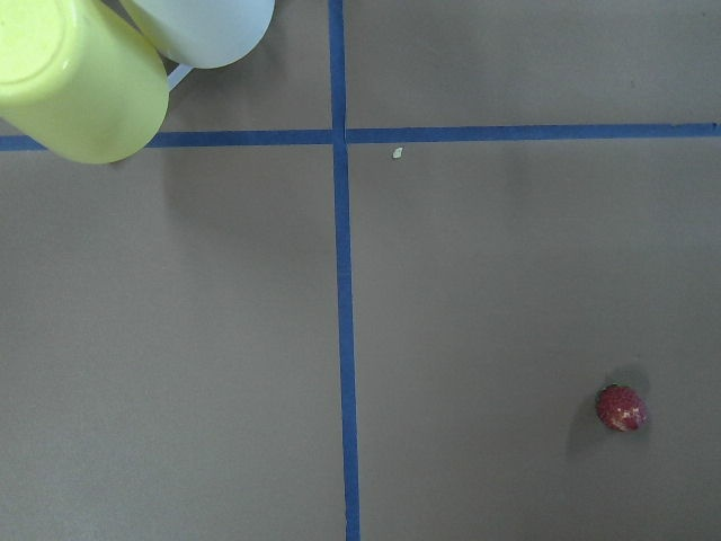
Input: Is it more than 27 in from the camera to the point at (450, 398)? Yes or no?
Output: no
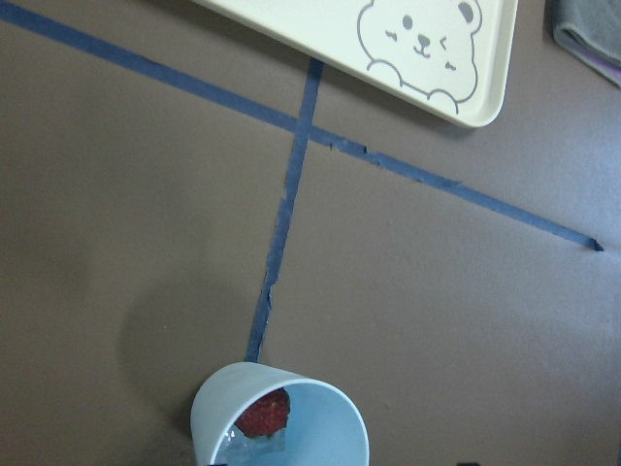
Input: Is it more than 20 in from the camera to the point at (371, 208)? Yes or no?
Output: no
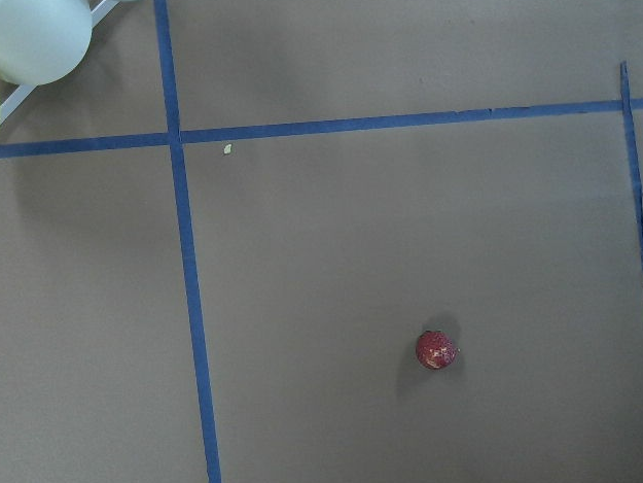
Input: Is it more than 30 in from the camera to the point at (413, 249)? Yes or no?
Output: no
